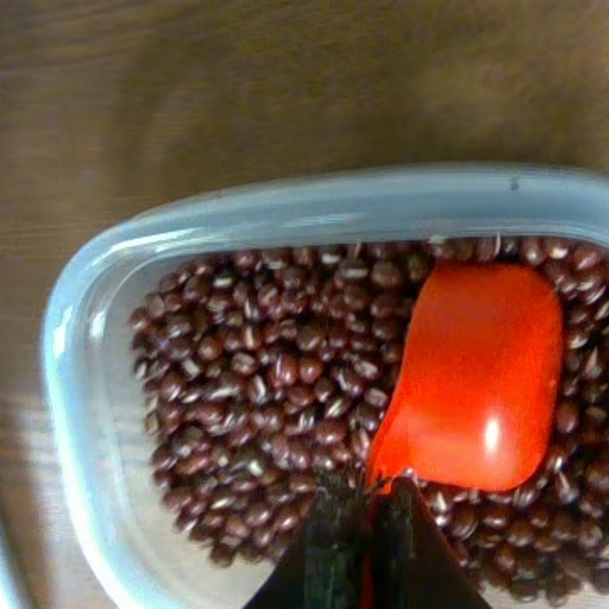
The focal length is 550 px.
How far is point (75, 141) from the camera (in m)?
0.21
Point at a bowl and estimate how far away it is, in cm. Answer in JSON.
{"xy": [469, 200], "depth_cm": 9.8}
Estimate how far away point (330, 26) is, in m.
0.17
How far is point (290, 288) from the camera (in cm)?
13.7
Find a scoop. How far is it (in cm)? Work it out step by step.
Location: (464, 425)
Endpoints: (403, 366), (555, 389)
Apparent span = sqrt((555 - 403)^2 + (389 - 366)^2) = 154 px
Actual span ≈ 3.5 cm
Distance = focal length * actual span / apparent span = 550 * 3.5 / 154 = 12.5 cm
